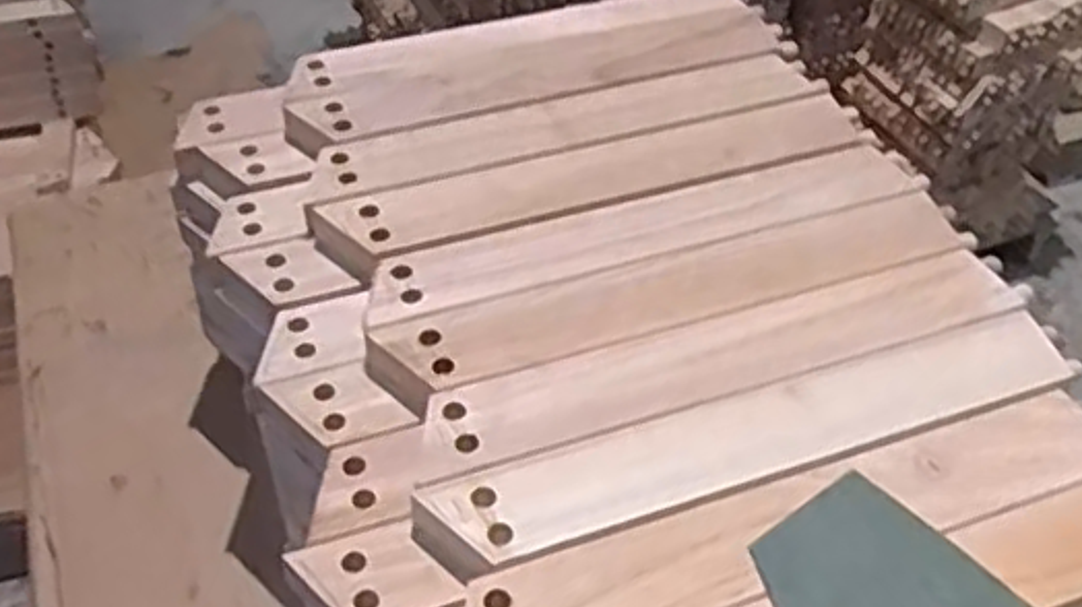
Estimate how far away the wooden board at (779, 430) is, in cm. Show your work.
Opposite edges: (421, 543), (1057, 349)
Physical size ≈ 27.7 cm
Size in the image = √((1057 − 421)² + (543 − 349)²) = 665 px
Focal length ≈ 1160 px
Depth = focal length × physical size ÷ size in the image = 1160 × 27.7 ÷ 665 = 48.3 cm
